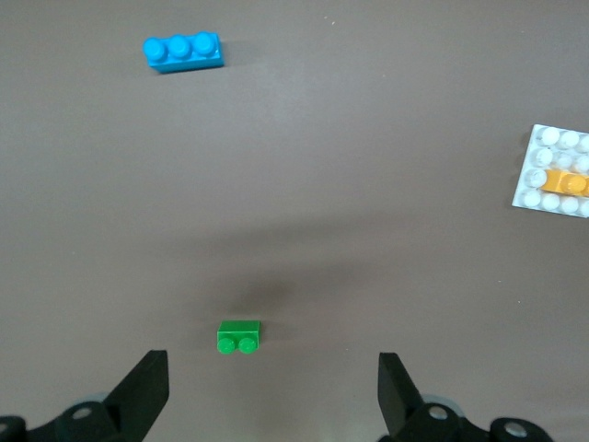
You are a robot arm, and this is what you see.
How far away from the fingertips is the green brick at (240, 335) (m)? Roughly 0.399 m
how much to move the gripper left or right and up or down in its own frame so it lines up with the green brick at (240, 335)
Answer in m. Left 0.076 m, down 0.138 m
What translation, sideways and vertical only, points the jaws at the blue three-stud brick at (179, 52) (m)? Left 0.140 m, up 0.254 m
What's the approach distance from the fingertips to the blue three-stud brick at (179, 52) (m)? Roughly 0.307 m
